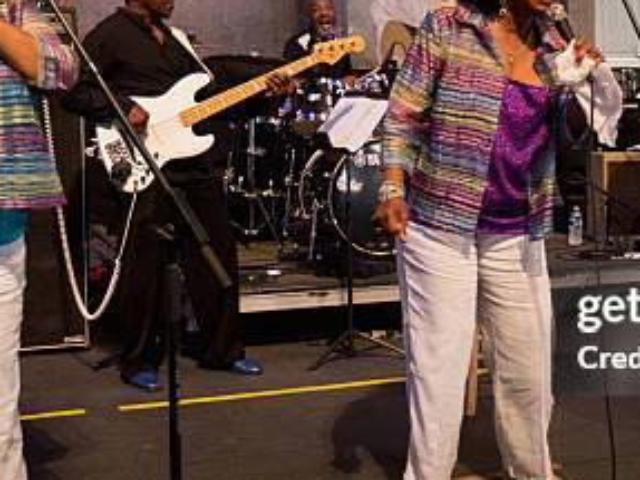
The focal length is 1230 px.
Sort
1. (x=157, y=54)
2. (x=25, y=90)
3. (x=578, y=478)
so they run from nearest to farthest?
1. (x=25, y=90)
2. (x=578, y=478)
3. (x=157, y=54)

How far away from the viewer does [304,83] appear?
26.9 feet

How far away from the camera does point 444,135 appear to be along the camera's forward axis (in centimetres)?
407

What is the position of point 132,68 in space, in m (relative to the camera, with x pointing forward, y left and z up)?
(6.26, 0.94, 0.86)

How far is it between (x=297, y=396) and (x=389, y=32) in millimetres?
6116

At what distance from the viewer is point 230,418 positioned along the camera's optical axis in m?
5.78

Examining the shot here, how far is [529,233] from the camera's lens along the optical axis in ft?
13.8

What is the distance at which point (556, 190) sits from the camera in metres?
4.33

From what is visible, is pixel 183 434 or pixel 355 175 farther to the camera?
pixel 355 175

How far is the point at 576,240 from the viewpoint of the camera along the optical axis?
9281 millimetres

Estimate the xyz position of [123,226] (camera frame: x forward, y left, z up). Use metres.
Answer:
(6.79, 1.05, 0.08)

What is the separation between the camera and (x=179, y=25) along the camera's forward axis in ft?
36.9

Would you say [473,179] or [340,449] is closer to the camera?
[473,179]

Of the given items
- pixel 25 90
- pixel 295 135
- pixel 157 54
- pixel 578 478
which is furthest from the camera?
pixel 295 135

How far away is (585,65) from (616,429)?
2214mm

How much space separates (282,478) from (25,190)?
5.81ft

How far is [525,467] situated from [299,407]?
165 centimetres

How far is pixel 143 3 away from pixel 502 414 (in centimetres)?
294

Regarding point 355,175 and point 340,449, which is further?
point 355,175

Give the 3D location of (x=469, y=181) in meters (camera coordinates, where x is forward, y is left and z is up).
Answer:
(4.06, -0.49, 0.19)

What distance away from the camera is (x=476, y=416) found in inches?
225

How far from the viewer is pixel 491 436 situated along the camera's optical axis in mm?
5381

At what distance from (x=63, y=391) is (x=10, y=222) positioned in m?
2.67
